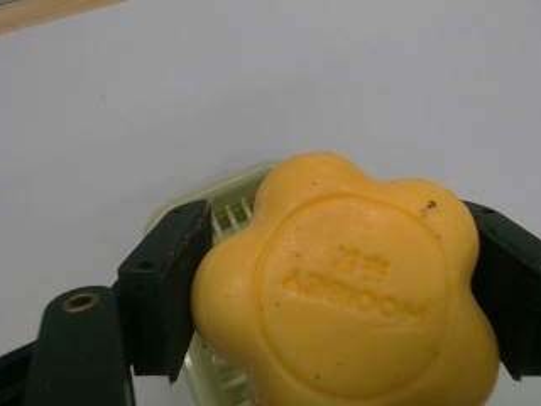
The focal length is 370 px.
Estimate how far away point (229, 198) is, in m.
0.18
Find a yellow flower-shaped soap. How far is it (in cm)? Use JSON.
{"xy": [335, 305], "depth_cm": 6.6}
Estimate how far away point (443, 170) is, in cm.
21.8
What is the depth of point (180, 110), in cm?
24.0
